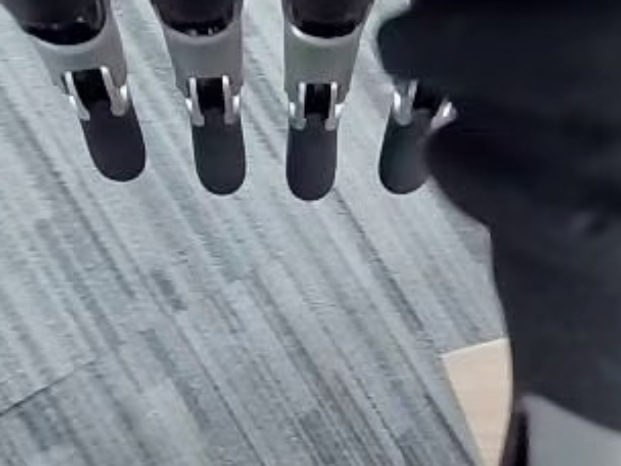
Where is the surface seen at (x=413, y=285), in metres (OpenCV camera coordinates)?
(0.114, 0.059, 0.683)

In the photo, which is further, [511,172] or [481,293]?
[481,293]

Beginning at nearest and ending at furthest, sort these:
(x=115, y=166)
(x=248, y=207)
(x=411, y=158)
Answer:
(x=411, y=158)
(x=115, y=166)
(x=248, y=207)

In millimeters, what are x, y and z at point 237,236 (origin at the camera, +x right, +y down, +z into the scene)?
(-75, 4, 637)

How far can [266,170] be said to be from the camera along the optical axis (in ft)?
2.206

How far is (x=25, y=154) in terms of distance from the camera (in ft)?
1.955

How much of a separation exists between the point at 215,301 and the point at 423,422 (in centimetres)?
25.1

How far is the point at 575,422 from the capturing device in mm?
57

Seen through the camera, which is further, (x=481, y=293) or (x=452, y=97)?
(x=481, y=293)

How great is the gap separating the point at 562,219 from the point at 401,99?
0.289ft

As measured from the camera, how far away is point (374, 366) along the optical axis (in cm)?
63.7

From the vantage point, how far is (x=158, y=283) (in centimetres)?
59.6

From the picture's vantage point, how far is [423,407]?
63.9 cm

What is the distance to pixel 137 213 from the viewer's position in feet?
2.007

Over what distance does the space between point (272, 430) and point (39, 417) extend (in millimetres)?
213

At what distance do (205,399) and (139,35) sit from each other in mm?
388

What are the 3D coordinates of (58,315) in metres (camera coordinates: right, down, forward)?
(-0.233, 0.077, 0.557)

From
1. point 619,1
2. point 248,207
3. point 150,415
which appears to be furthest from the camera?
point 248,207

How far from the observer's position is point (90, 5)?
12.2 cm

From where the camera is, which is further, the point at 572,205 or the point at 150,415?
the point at 150,415

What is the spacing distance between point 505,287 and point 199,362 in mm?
553

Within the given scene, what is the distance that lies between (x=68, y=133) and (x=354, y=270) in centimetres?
32.1

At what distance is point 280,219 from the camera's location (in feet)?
2.162
